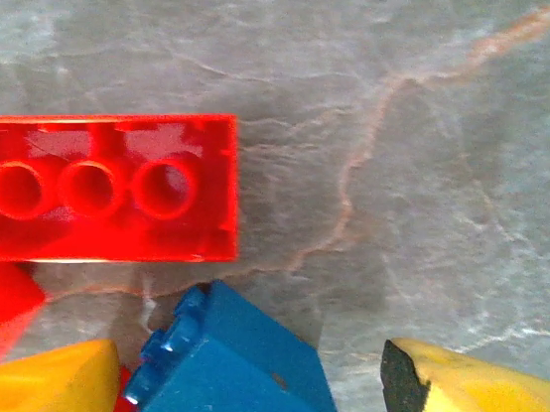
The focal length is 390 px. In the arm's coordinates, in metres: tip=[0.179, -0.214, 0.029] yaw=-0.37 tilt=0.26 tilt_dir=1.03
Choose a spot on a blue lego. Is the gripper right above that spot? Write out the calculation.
Blue lego: pixel (225, 382)
Spot straight below the gripper: (244, 359)
Offset right in the picture ~ -0.005 m
Offset up in the picture ~ 0.001 m
Picture right, in the arm's axes = (cos(yaw), sin(yaw)) = (cos(-0.37), sin(-0.37)) = (0.932, -0.362)
Picture up, in the arm's axes = (-sin(yaw), cos(yaw)) = (0.362, 0.932)
Move = offset right * picture right + offset up * picture up = -0.005 * (0.932, -0.362) + 0.001 * (0.362, 0.932) = (-0.004, 0.003) m
Target = tip + move = (0.179, -0.214) + (-0.004, 0.003) = (0.175, -0.211) m
Length of the move = sqrt((-0.004)**2 + 0.003**2) = 0.005 m
Lined up (within 0.02 m)? 0.005 < 0.02, so yes
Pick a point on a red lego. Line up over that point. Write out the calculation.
Red lego: pixel (49, 187)
Spot straight below the gripper: (244, 359)
Offset right in the picture ~ -0.042 m
Offset up in the picture ~ 0.043 m
Picture right, in the arm's axes = (cos(yaw), sin(yaw)) = (cos(-0.37), sin(-0.37)) = (0.932, -0.362)
Picture up, in the arm's axes = (-sin(yaw), cos(yaw)) = (0.362, 0.932)
Move = offset right * picture right + offset up * picture up = -0.042 * (0.932, -0.362) + 0.043 * (0.362, 0.932) = (-0.024, 0.055) m
Target = tip + move = (0.179, -0.214) + (-0.024, 0.055) = (0.155, -0.159) m
Length of the move = sqrt((-0.024)**2 + 0.055**2) = 0.060 m
Lined up before moving (within 0.02 m)? 0.060 >= 0.02, so no
